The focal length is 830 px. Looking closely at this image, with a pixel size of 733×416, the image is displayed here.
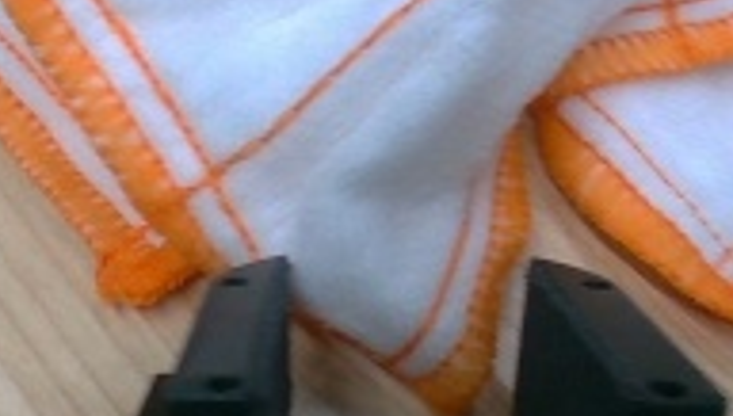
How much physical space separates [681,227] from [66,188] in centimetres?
9.0

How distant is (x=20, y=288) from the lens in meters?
0.12

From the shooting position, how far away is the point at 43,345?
4.41 inches

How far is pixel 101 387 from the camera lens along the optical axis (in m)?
0.11

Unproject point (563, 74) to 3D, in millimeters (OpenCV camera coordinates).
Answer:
(29, -20, 129)

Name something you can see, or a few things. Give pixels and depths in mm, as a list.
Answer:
- cloth (376, 9): 104 mm

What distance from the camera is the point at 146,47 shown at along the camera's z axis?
11.0cm

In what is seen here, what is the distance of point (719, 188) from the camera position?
0.13 metres

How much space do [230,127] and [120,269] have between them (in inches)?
1.33

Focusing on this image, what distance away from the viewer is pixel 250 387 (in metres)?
0.07

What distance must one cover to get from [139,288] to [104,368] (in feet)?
0.04

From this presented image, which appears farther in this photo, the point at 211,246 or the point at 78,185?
the point at 78,185

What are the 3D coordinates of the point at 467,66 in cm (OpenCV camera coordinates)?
(1.2, -1.7, 10.3)

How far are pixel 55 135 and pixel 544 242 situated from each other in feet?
0.25

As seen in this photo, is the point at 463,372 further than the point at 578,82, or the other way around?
the point at 578,82

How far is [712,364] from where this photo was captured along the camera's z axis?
118 millimetres

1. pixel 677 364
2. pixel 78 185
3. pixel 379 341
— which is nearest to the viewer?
pixel 677 364

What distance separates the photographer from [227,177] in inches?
3.66
